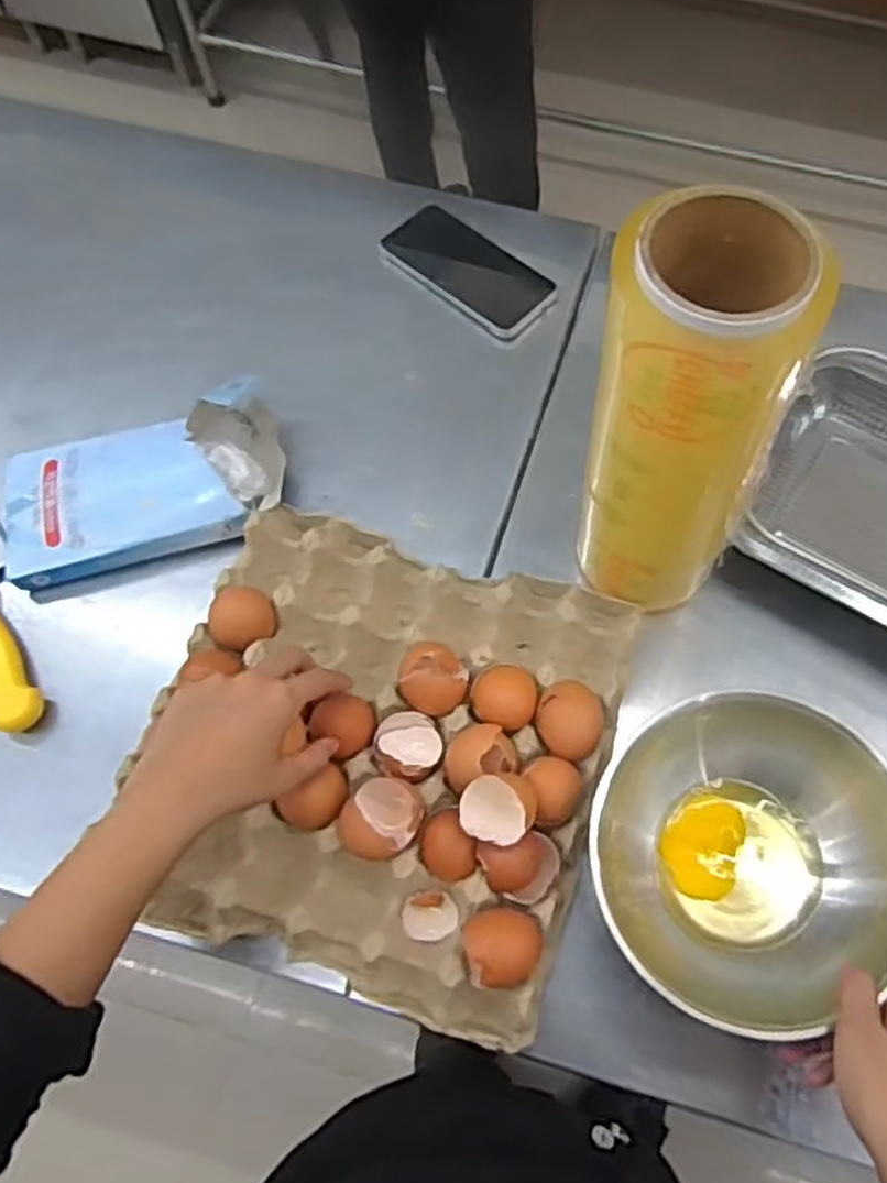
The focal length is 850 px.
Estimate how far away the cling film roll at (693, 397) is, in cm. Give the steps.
Edges: (766, 194), (592, 590)
True size ≈ 26.9 cm
Apparent size = √((766 − 592)² + (590 − 194)²) = 433 px
Distance = focal length × true size / apparent size = 850 × 26.9 / 433 = 52.8 cm
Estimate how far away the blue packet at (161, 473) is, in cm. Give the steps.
Edges: (3, 539), (281, 443)
True size ≈ 22.1 cm
Apparent size = √((281 − 3)² + (539 − 443)²) = 294 px
Distance = focal length × true size / apparent size = 850 × 22.1 / 294 = 63.9 cm
